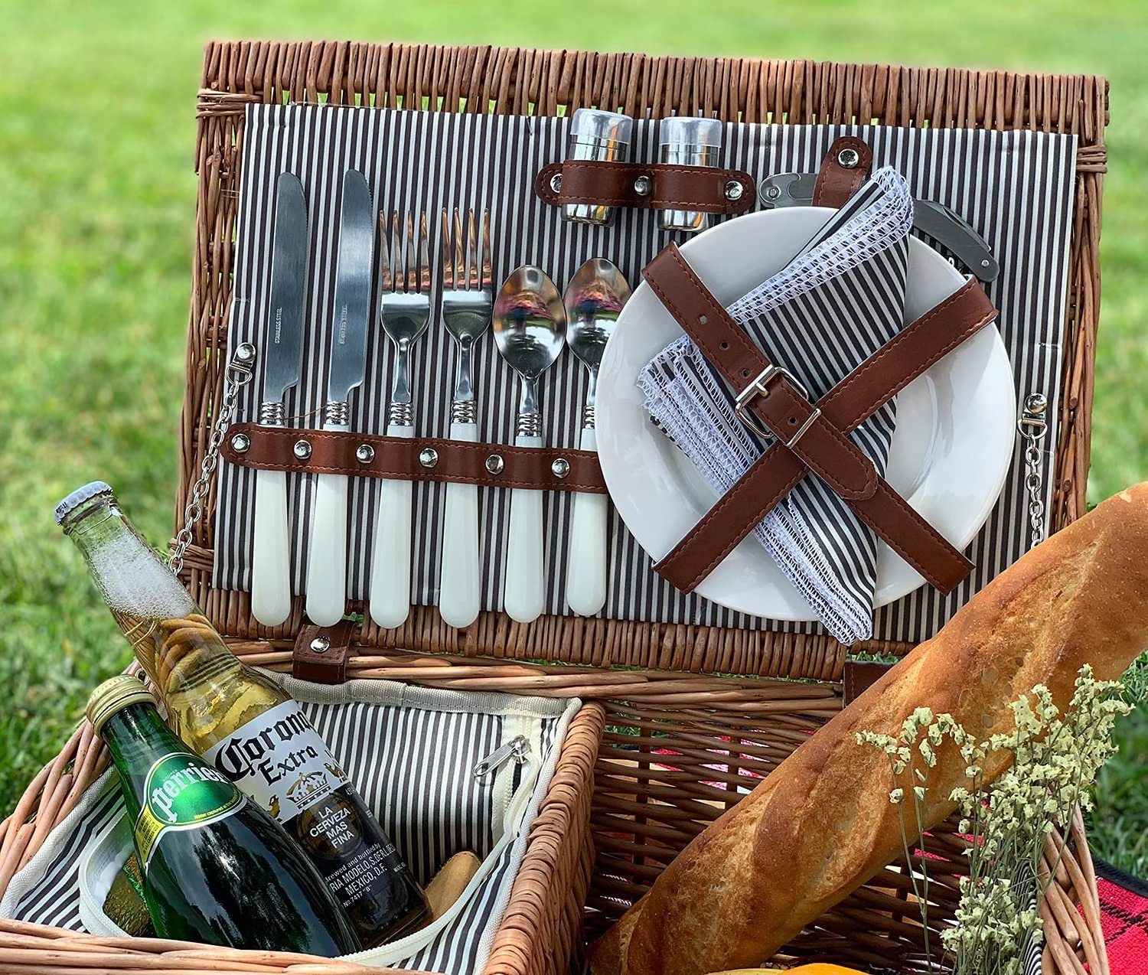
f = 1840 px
(1) What length does the fork located at (x=399, y=411) have?
Solution: about 0.202m
(2) how far is it the white ceramic plate located at (x=921, y=448) to the spoon located at (x=588, y=344)
Solution: about 0.167m
(3) I want to know how far the fork located at (x=399, y=411) is from the striped cloth napkin located at (x=821, y=355).
Solution: about 0.206m
(4) I'm wondering whether the white ceramic plate located at (x=921, y=448) is less wide than 0.15m. Yes or no?
Solution: no
